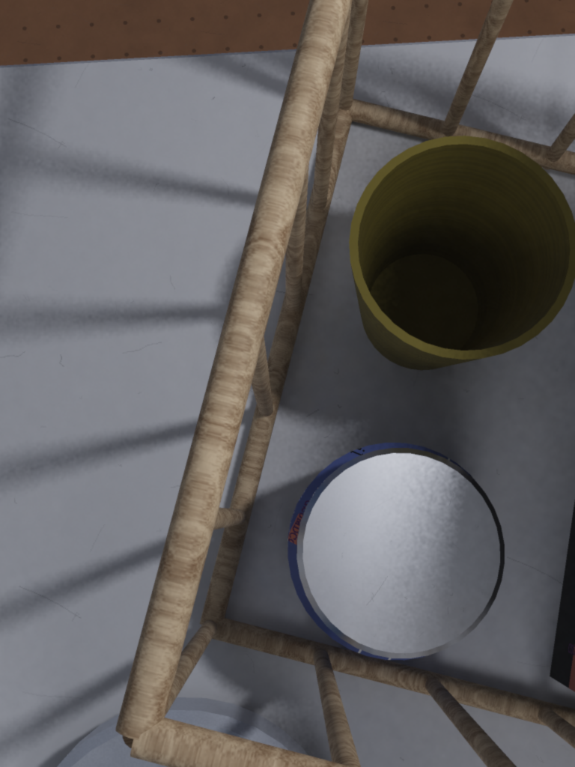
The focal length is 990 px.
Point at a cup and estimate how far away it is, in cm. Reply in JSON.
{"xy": [460, 252], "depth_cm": 42.9}
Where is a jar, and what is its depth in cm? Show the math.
Pixel: (395, 551)
Edge pixels: (287, 551), (504, 551)
Size in pixels = 504 − 287 = 217 px
Actual size ≈ 7.5 cm
Distance = focal length × actual size / size in pixels = 990 × 7.5 / 217 = 34.2 cm
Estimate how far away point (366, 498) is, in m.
0.338
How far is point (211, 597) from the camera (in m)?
0.417
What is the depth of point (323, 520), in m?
0.337
